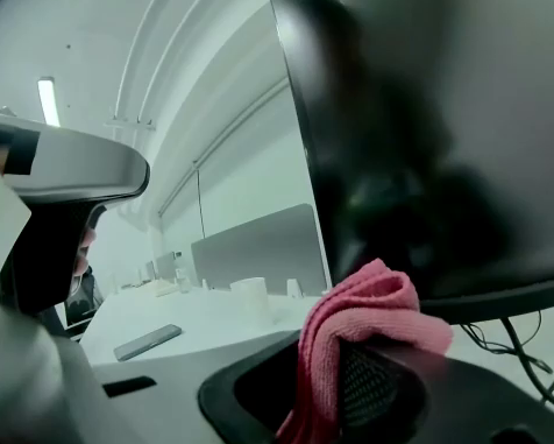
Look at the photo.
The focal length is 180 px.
(1) In terms of distance to the camera, which is greater: the spot at (264, 270) or the spot at (334, 368)?
Solution: The spot at (264, 270), it's more distant.
(2) Next, the distance between the spot at (334, 368) and the spot at (164, 203).
Solution: Close to 300.4 cm.
(3) In this picture, how far from the camera is the spot at (164, 203)?
Solution: The depth is 251.6 cm.
